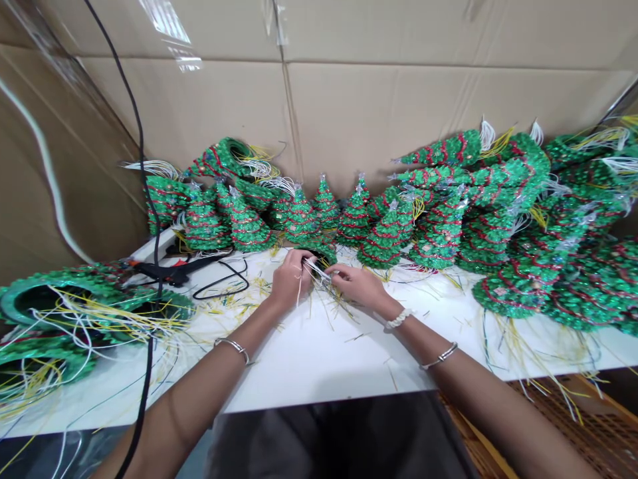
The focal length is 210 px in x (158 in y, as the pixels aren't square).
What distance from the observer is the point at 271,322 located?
1.098ft

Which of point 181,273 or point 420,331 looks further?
point 181,273

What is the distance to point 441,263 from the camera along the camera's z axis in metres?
0.428

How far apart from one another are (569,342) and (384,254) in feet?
1.104

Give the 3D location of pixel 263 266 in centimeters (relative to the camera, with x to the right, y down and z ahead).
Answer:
(-12.4, 8.2, 48.9)

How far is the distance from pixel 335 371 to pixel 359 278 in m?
0.171

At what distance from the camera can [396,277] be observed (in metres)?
0.431

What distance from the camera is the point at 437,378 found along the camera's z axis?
24.4 centimetres

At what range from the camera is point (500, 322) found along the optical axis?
324mm

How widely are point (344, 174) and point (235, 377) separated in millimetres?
586

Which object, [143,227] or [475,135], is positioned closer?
[475,135]

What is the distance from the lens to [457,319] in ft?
1.104

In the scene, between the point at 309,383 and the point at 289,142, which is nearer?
the point at 309,383

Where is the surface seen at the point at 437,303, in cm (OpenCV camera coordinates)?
(22.2, 15.9, 36.8)

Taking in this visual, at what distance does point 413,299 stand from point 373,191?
42.4 cm

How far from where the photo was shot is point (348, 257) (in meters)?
0.500

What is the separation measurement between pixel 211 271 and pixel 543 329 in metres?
0.643

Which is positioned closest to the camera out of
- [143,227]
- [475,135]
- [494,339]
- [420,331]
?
[420,331]

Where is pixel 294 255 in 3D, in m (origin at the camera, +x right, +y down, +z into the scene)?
(-0.042, 0.038, 0.377)

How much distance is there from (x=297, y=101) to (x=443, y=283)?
585 millimetres

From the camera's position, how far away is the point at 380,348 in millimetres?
305

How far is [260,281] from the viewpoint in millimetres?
449

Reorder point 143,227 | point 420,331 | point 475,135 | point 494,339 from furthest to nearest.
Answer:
1. point 143,227
2. point 475,135
3. point 494,339
4. point 420,331
